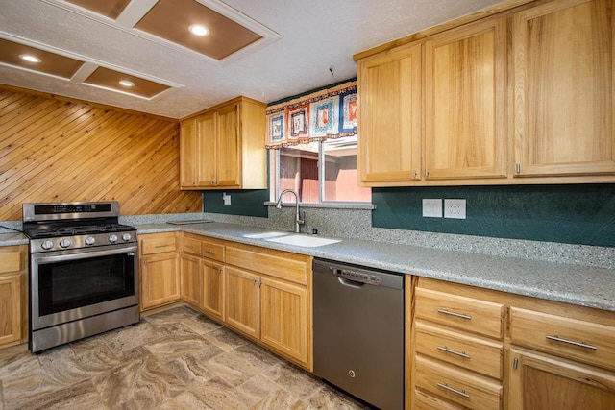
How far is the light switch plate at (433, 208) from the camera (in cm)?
202.3
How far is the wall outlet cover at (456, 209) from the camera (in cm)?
192.5
